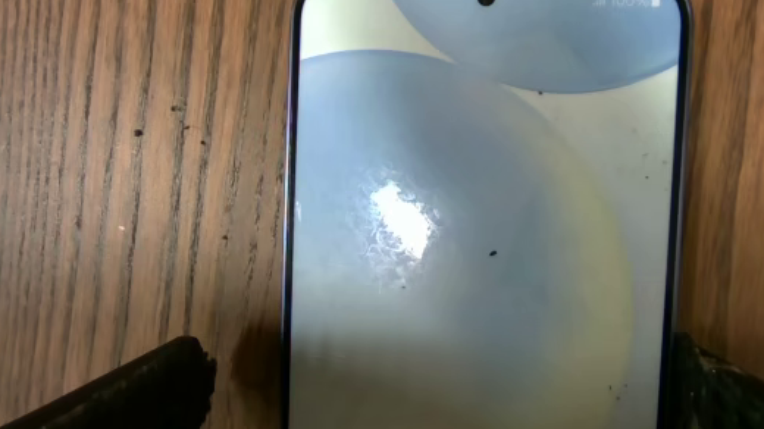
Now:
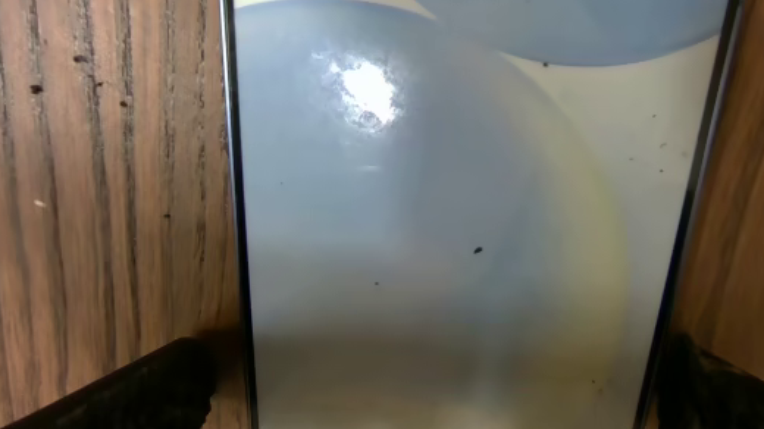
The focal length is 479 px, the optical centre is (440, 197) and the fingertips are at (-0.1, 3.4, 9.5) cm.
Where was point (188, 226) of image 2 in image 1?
[242, 247]
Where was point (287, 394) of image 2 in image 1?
[315, 400]
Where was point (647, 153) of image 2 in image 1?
[632, 162]
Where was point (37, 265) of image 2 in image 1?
[109, 284]
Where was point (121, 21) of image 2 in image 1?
[211, 80]
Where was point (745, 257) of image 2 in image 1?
[742, 268]
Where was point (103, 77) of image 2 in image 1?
[191, 122]
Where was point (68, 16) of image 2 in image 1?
[172, 78]
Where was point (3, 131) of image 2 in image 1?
[106, 168]
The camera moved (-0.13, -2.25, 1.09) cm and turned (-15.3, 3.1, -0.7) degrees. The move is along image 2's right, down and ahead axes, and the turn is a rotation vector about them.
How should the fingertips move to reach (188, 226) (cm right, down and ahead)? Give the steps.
In image 1: (242, 247)
Lens distortion: small
Corrected for the turn = (242, 247) rotated by (15.3, -3.1, 0.7) degrees = (209, 115)
Disparity in y = 115 - 226 = -111 px
Pixels from centre = 115 - 197 = -82 px
Depth = (focal length * move down - pixels from centre * move ahead) / disparity = (479 * (-2.25) - (-82) * 1.09) / (-111) = (-1077.75 - (-89.38)) / (-111) = -988.37 / (-111) = 8.9 cm
Right of the camera = (x - centre x) * depth / focal length = (188 - 440) * 8.9 / 479 = -4.7 cm
Down from the camera = (y - centre y) * depth / focal length = (226 - 197) * 8.9 / 479 = 0.5 cm
From the fingertips = (right, down, depth) - fingertips = (-4.7, 0.5, 8.9) - (-0.1, 3.4, 9.5) = (-4.6, -2.9, -0.6) cm
Between the fingers? no
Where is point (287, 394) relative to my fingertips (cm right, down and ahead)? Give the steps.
In image 1: (315, 400)
Lens distortion: small
Corrected for the turn = (315, 400) rotated by (15.3, -3.1, 0.7) degrees = (295, 262)
Disparity in y = 262 - 394 = -132 px
Pixels from centre = 262 - 197 = 65 px
Depth = (focal length * move down - pixels from centre * move ahead) / disparity = (479 * (-2.25) - 65 * 1.09) / (-132) = (-1077.75 - 70.85) / (-132) = -1148.6 / (-132) = 8.7 cm
Right of the camera = (x - centre x) * depth / focal length = (287 - 440) * 8.7 / 479 = -2.8 cm
Down from the camera = (y - centre y) * depth / focal length = (394 - 197) * 8.7 / 479 = 3.6 cm
From the fingertips = (right, down, depth) - fingertips = (-2.8, 3.6, 8.7) - (-0.1, 3.4, 9.5) = (-2.7, 0.2, -0.8) cm
Between the fingers? maybe
